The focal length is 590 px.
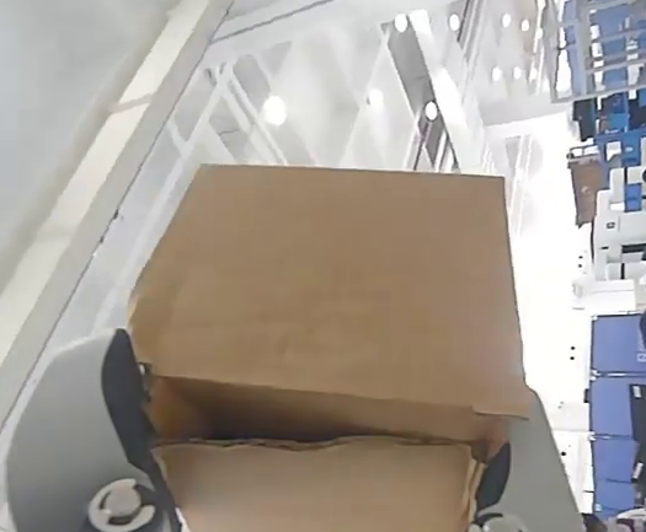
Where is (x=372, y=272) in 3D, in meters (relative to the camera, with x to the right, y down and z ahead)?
(0.010, 0.001, 0.127)

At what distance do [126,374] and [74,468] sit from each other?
0.074ft

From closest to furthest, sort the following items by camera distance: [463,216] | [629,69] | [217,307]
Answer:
[217,307], [463,216], [629,69]

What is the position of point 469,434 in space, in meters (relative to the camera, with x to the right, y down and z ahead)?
(0.027, 0.030, 0.103)

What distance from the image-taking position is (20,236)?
5.963 metres

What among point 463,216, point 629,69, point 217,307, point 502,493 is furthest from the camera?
point 629,69

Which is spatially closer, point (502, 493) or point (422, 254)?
point (502, 493)

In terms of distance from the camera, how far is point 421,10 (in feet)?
25.045

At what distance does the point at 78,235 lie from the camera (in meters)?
5.805

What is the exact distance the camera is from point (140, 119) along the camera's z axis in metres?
6.416

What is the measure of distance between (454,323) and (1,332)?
602.0 centimetres

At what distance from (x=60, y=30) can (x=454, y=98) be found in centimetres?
493.6

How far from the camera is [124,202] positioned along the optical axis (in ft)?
22.132

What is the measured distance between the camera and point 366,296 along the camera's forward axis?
0.398 ft

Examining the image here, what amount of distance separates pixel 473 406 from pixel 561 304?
838.4cm

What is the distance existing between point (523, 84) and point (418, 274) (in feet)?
29.556

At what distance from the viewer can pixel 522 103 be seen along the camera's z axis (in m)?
8.423

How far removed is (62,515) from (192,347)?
4.0 centimetres

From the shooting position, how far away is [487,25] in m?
8.340

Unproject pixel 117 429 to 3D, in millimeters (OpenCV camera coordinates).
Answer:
(-33, 26, 90)

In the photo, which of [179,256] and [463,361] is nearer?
[463,361]

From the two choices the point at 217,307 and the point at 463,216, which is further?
the point at 463,216

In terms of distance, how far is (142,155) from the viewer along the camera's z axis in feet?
21.072
